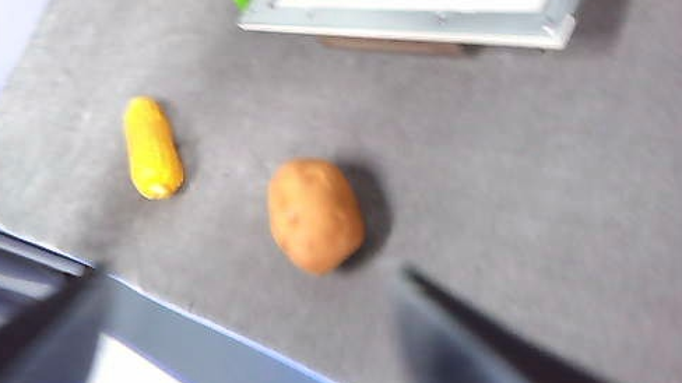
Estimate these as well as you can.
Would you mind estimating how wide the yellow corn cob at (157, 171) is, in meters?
approx. 0.04 m
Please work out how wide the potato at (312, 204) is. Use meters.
approx. 0.06 m
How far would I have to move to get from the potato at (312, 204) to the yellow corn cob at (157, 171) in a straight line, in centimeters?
approx. 20 cm
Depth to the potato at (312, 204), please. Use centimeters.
approx. 43 cm
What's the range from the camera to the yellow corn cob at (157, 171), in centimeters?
approx. 58 cm
